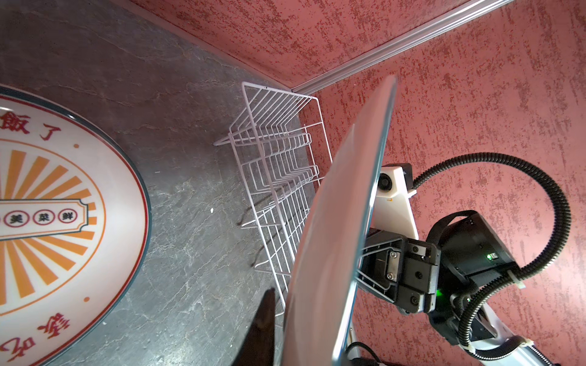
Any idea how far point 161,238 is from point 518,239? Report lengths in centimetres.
84.2 cm
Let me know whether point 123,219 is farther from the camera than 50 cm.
No
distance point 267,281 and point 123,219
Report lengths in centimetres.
28.9 cm
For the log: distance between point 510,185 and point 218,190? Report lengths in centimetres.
74.3 cm
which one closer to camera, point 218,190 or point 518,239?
Point 218,190
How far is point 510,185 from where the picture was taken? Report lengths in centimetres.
55.3 cm
